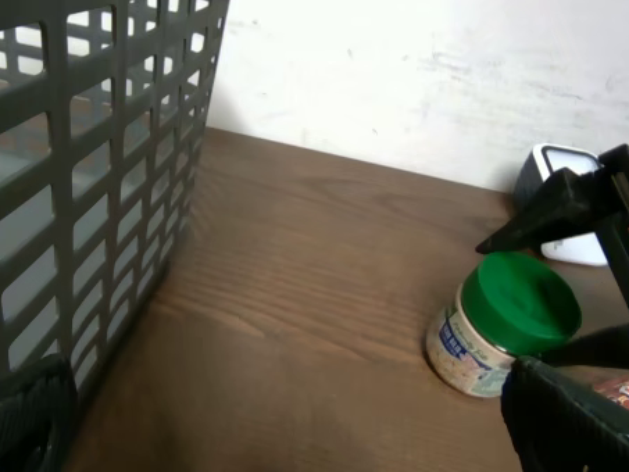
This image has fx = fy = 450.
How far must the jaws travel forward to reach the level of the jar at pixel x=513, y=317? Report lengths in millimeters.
141 millimeters
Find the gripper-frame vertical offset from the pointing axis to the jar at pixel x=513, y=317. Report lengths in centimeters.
down 9.3 centimeters
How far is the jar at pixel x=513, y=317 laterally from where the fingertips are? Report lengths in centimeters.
right 13.3 centimeters
